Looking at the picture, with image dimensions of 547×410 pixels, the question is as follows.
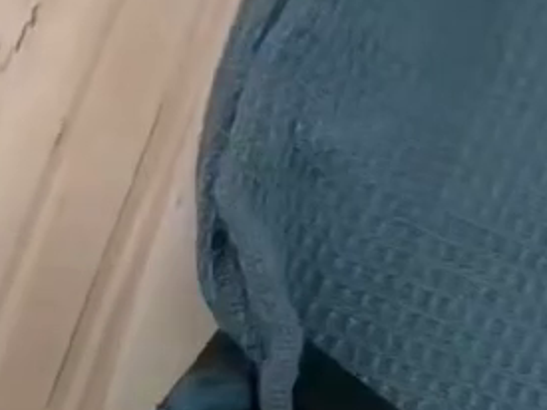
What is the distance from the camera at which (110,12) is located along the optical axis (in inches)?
4.32

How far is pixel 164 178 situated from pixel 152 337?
0.03 metres

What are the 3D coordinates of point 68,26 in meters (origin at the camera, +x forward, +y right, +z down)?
(0.109, -0.035, -0.030)

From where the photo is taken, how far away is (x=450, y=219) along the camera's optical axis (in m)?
0.12

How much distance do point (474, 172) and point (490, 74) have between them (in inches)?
0.73

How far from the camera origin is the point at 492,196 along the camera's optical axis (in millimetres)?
120

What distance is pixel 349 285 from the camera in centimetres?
11.1

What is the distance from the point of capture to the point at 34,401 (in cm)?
10.0

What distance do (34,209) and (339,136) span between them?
5.3 centimetres

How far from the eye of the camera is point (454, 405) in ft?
0.36

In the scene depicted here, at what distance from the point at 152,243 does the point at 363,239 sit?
0.119 ft

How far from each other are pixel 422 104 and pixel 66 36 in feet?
0.21

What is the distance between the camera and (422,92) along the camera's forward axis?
0.399ft

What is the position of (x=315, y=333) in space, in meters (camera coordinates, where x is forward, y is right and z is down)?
(0.108, 0.007, 0.021)

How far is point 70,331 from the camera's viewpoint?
0.10 metres

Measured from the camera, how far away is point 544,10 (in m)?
0.13

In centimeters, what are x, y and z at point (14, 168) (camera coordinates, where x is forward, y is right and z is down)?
(10.4, -4.3, -0.6)

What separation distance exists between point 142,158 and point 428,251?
5.2cm

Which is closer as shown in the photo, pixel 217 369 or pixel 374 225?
pixel 217 369
